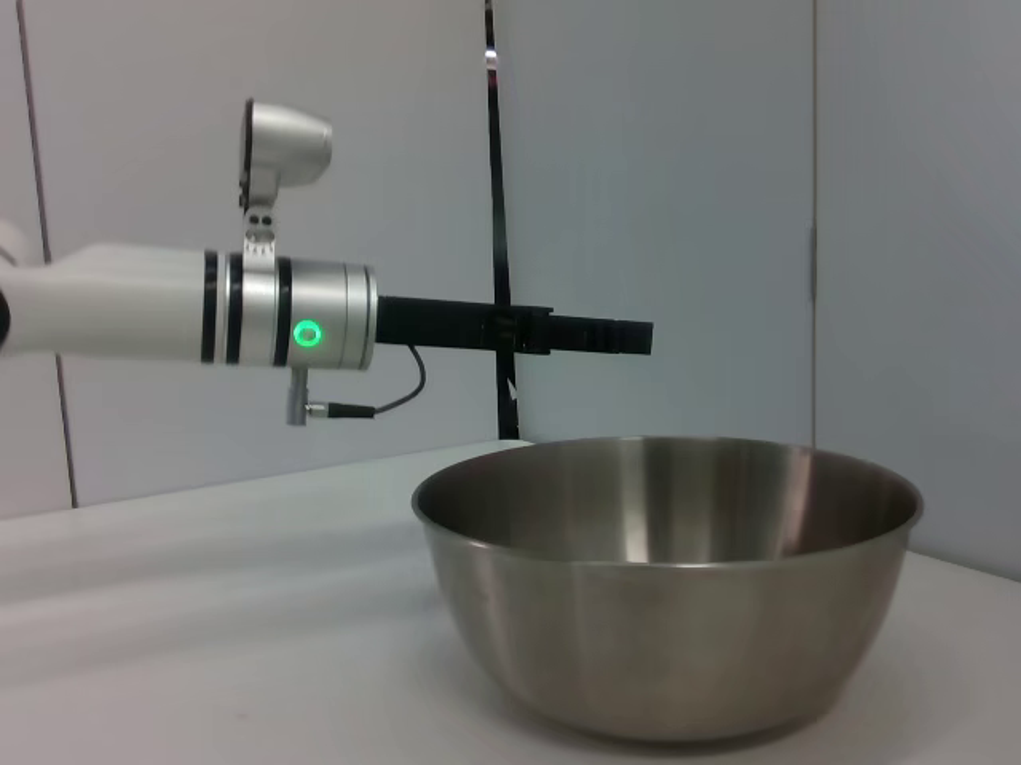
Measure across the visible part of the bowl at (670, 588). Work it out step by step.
Real size: about 18.3 cm
Edges: (442, 589), (894, 589)
Size in the image = 894 - 442 = 452 px
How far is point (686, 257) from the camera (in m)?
0.747
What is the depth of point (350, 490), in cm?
82.6
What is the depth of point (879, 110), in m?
0.588
